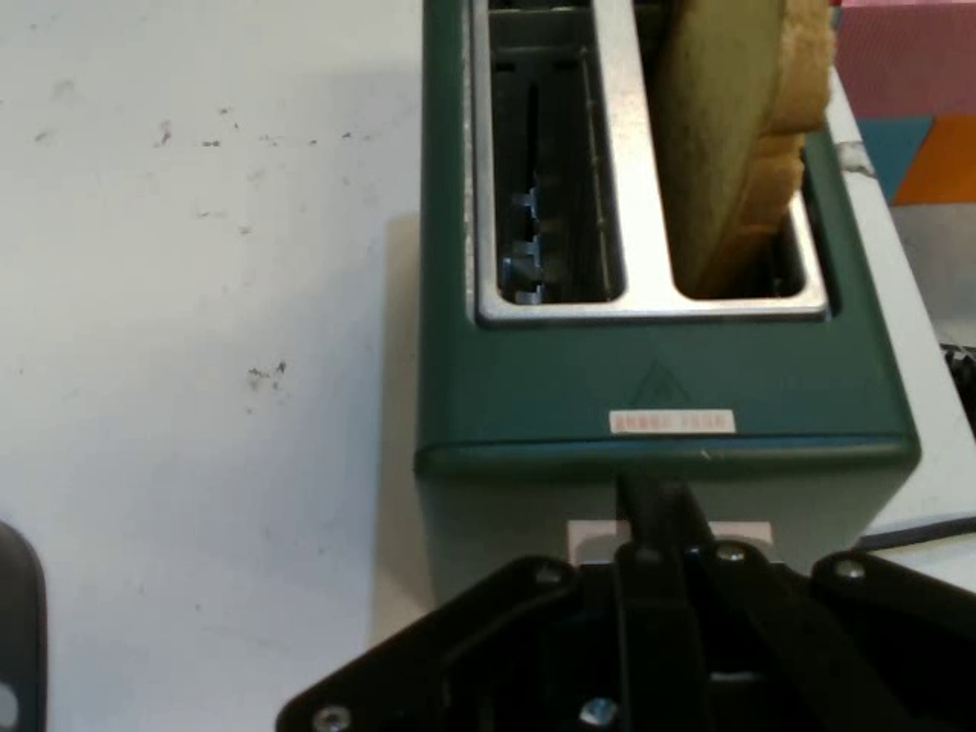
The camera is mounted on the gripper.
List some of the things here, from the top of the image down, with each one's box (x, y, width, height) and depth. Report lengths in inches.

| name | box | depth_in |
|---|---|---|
| bread slice | [650, 0, 183, 297] | 10.3 |
| green toaster | [415, 0, 505, 596] | 9.4 |
| black plastic object | [0, 523, 47, 209] | 13.3 |

